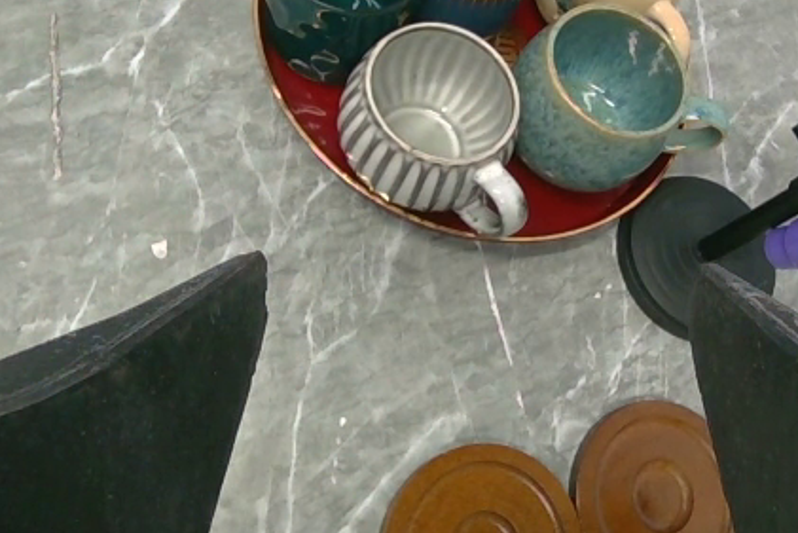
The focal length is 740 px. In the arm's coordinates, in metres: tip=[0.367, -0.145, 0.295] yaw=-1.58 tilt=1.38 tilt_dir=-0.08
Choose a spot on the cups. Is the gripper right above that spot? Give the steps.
Cups: pixel (433, 118)
Going straight down, the gripper lands at: (319, 458)
Error right in the image ≈ 0.040 m
Error up in the image ≈ 0.197 m
Image right, in the arm's axes = (cos(yaw), sin(yaw)) = (cos(-1.58), sin(-1.58)) = (-0.009, -1.000)
Image up, in the arm's axes = (-sin(yaw), cos(yaw)) = (1.000, -0.009)
Move = error right * image right + error up * image up = 0.040 * (-0.009, -1.000) + 0.197 * (1.000, -0.009) = (0.197, -0.042) m
New position = tip + move = (0.367, -0.145) + (0.197, -0.042) = (0.564, -0.187) m
Length of the move = sqrt(0.197^2 + (-0.042)^2) = 0.201 m
Lined up (within 0.02 m)? 0.201 >= 0.02, so no
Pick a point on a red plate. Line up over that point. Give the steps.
Red plate: pixel (565, 215)
Going straight down, the gripper lands at: (319, 458)
Error right in the image ≈ 0.133 m
Error up in the image ≈ 0.152 m
Image right, in the arm's axes = (cos(yaw), sin(yaw)) = (cos(-1.58), sin(-1.58)) = (-0.009, -1.000)
Image up, in the arm's axes = (-sin(yaw), cos(yaw)) = (1.000, -0.009)
Move = error right * image right + error up * image up = 0.133 * (-0.009, -1.000) + 0.152 * (1.000, -0.009) = (0.151, -0.134) m
New position = tip + move = (0.367, -0.145) + (0.151, -0.134) = (0.518, -0.279) m
Length of the move = sqrt(0.151^2 + (-0.134)^2) = 0.202 m
Lined up before moving (within 0.02 m)? 0.202 >= 0.02, so no
